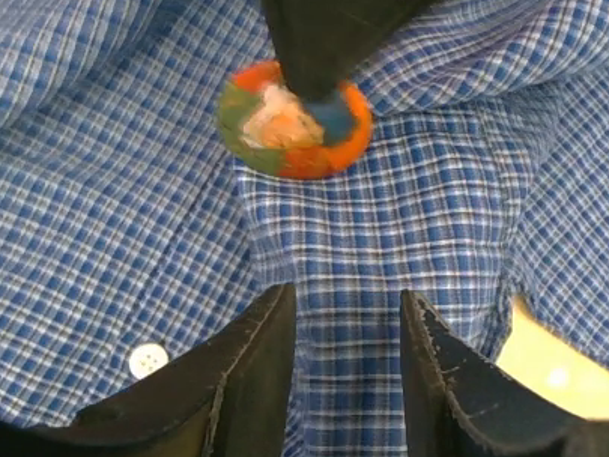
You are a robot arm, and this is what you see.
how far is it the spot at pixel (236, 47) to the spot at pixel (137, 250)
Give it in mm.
83
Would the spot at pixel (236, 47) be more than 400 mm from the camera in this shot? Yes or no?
No
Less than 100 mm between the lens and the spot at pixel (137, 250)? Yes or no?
No
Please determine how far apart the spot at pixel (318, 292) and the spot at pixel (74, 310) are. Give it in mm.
96
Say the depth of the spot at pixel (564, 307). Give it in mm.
236
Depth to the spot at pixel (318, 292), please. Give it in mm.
168
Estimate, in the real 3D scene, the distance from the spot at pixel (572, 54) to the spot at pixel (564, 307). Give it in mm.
116
